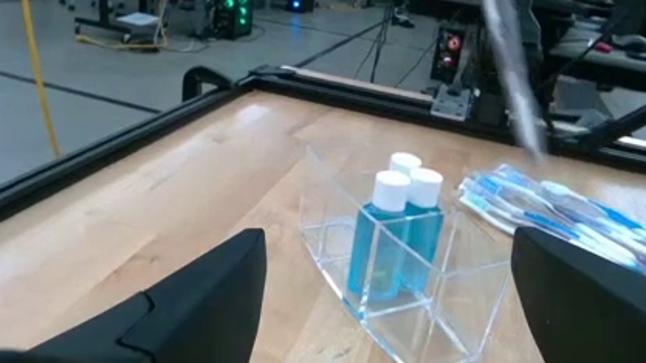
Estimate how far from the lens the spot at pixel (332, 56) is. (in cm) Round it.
about 344cm
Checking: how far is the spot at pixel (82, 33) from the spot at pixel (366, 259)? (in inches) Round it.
about 161in
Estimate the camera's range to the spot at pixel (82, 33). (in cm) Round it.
about 379cm
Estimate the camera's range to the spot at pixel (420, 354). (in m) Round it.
about 0.31m
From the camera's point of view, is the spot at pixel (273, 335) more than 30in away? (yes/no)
no
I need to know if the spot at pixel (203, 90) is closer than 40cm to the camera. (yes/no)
no
